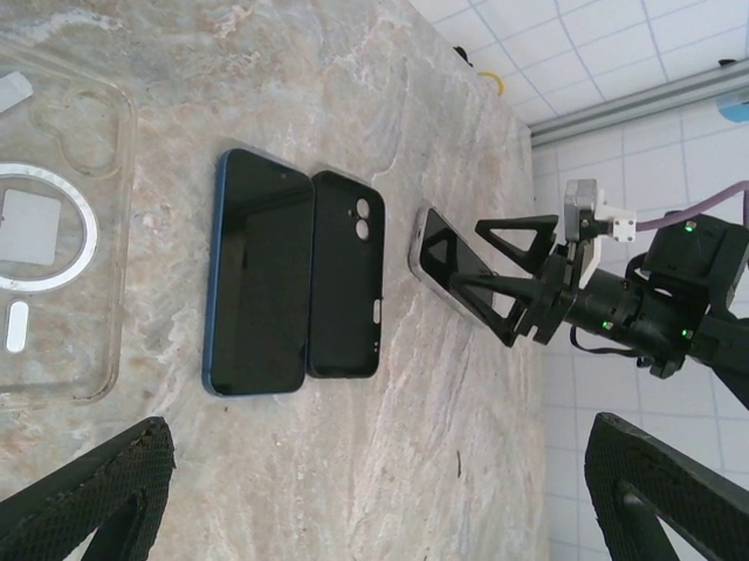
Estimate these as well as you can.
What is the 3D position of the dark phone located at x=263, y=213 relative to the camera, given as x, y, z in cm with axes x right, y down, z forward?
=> (-6.8, -4.3, 28.4)
